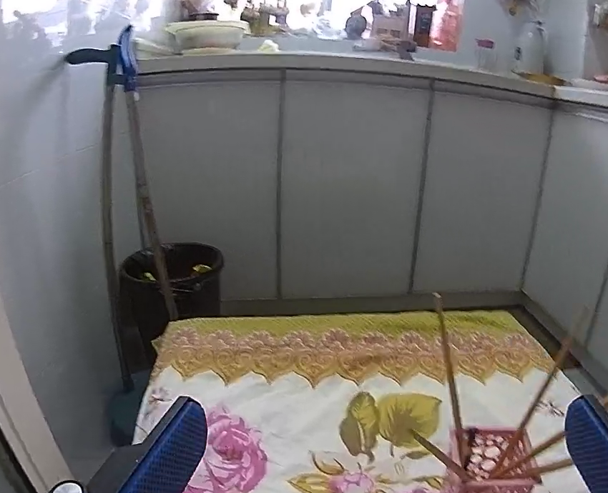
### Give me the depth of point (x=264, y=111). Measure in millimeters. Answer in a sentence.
Measured from the camera, point (x=264, y=111) is 1122 mm away.

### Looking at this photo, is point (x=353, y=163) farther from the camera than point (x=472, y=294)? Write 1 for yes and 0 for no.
0

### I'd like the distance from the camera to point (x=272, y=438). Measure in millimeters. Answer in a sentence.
The distance between the lens and point (x=272, y=438) is 486 mm.

